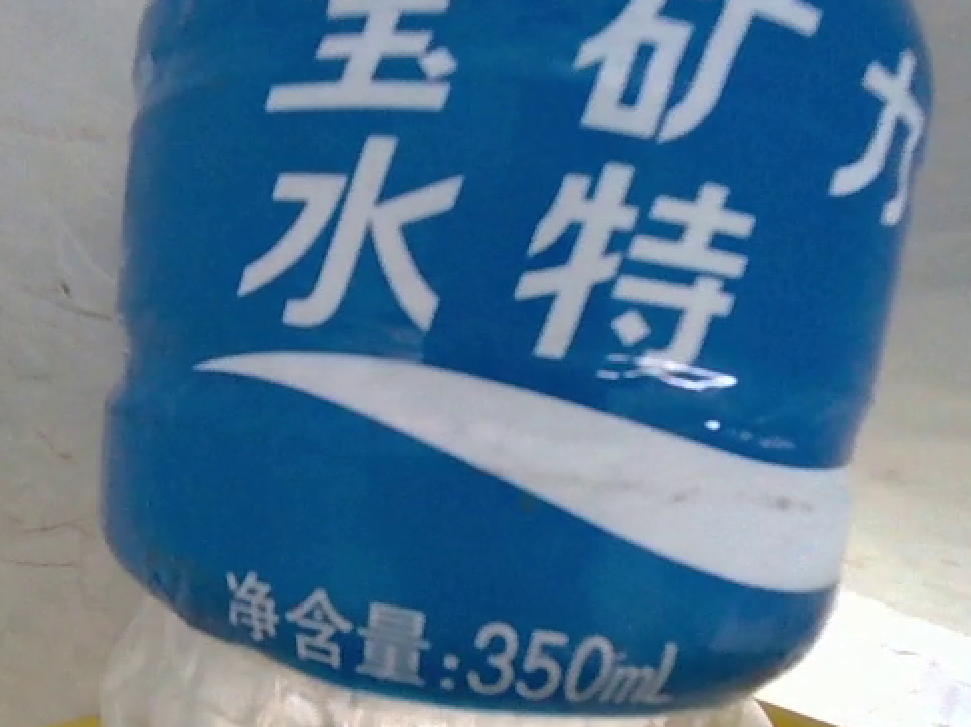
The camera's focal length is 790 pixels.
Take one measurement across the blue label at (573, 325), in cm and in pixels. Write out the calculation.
Actual span ≈ 6.6 cm
Edge pixels: (123, 288), (880, 351)
Span in pixels = √((880 − 123)² + (351 − 288)²) = 760 px
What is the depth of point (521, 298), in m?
0.055
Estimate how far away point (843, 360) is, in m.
0.064
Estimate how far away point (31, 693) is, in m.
0.104
